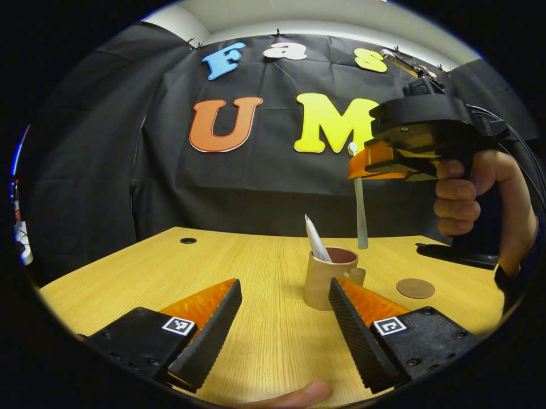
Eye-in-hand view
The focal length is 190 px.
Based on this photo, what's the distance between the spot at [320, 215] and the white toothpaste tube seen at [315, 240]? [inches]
16.5 in

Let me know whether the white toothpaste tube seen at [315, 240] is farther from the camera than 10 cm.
Yes

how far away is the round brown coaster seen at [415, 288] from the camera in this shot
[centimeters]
Maybe 24.6 cm.

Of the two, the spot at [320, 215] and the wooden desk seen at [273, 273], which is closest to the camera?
Pretty sure it's the wooden desk seen at [273, 273].

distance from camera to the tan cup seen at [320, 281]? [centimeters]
Close to 22.7 cm.

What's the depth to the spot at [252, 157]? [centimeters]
Around 63.9 cm.

